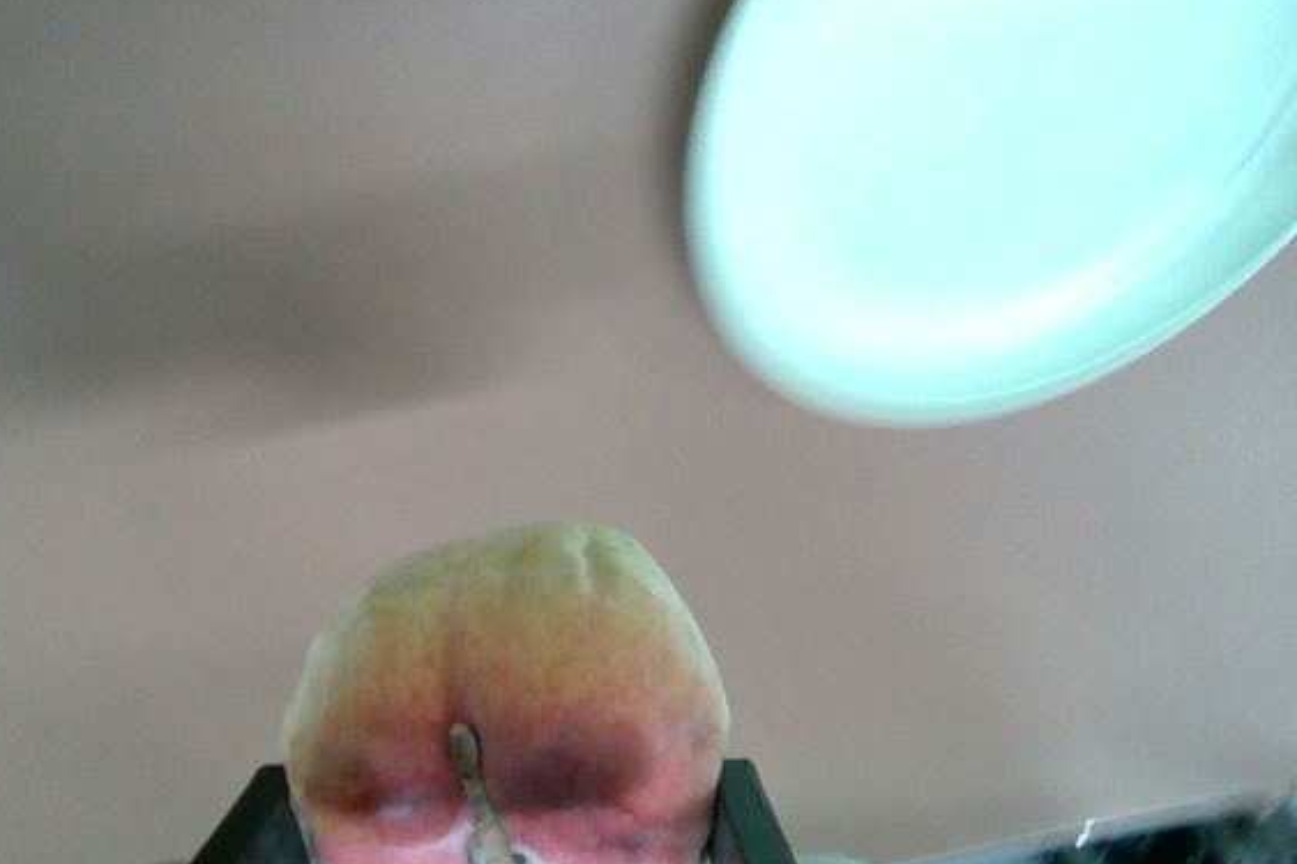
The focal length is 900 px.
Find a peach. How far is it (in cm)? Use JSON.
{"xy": [505, 724], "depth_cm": 13.2}
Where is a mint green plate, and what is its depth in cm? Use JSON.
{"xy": [991, 148], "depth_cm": 28.7}
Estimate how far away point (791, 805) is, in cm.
62.1
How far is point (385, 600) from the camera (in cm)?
15.1
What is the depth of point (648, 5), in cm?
24.7
